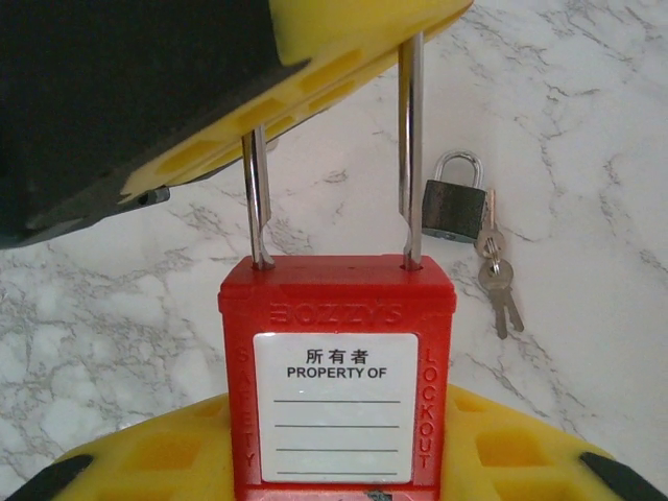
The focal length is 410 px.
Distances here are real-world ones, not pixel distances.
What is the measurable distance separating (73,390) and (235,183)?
0.475ft

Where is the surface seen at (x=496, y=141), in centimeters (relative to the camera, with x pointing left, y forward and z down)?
(-9.3, 23.4, -6.4)

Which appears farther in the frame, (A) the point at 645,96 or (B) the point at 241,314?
(A) the point at 645,96

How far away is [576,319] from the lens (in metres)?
0.207

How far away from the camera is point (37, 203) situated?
0.047 metres

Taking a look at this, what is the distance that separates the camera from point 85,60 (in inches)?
1.62

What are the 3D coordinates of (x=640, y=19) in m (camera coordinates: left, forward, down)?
(-0.183, 0.244, -0.140)

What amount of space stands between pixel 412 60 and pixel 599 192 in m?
0.207

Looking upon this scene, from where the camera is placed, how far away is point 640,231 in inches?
8.46

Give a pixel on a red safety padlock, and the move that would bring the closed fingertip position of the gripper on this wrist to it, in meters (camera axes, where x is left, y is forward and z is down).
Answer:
(336, 385), offset (0.000, -0.024, -0.014)

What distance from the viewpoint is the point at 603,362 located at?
20.1 centimetres

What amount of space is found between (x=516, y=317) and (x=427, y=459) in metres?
0.156

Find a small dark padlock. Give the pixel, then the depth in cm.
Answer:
[455, 206], 21.4 cm

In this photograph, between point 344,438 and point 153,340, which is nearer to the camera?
point 344,438

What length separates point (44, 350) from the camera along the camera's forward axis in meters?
0.229

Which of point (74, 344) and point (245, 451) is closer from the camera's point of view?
point (245, 451)

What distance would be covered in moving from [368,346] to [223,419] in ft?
0.104

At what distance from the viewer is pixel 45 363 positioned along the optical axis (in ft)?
0.744

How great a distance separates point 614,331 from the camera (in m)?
0.204
